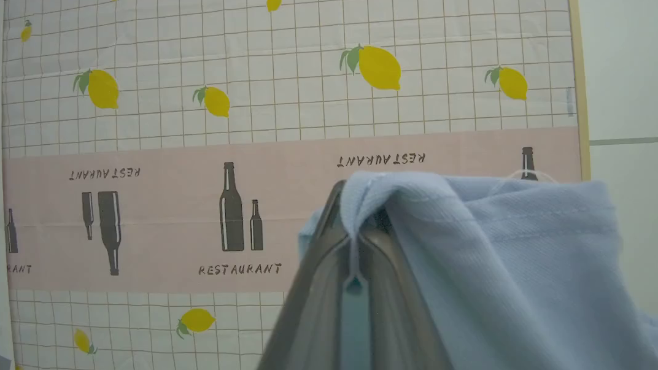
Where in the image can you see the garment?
(534, 278)

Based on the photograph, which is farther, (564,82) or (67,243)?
(67,243)

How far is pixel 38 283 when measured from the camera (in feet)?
2.15

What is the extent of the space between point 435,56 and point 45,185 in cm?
84.7

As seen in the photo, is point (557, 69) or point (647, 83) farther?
point (647, 83)

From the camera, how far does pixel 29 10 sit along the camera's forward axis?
621 millimetres

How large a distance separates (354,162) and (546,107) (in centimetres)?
37.4

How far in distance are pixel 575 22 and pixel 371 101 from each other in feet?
1.38

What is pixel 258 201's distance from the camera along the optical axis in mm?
589

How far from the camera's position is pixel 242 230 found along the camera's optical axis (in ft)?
1.95

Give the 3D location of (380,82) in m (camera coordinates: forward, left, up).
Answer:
(0.555, -0.099, 0.196)

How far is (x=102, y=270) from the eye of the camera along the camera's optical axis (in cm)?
63.5

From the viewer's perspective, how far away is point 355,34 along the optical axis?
556 millimetres

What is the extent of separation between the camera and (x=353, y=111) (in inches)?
22.15

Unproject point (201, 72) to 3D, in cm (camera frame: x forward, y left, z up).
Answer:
(58.9, 25.2, 22.5)

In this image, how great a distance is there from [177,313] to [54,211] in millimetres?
344

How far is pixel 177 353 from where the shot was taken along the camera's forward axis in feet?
2.05

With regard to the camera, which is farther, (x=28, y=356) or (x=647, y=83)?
(x=28, y=356)
